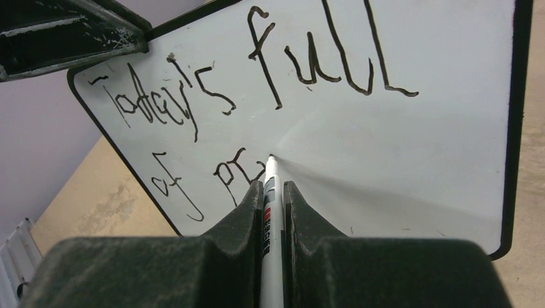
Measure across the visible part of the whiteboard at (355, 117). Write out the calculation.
Physical size ≈ 30.9 cm
Edge pixels: (79, 101), (519, 128)
Apparent size = sqrt((519 - 79)^2 + (128 - 101)^2) = 441 px
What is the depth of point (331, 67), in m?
0.153
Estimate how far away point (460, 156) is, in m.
0.157
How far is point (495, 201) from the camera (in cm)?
16.6
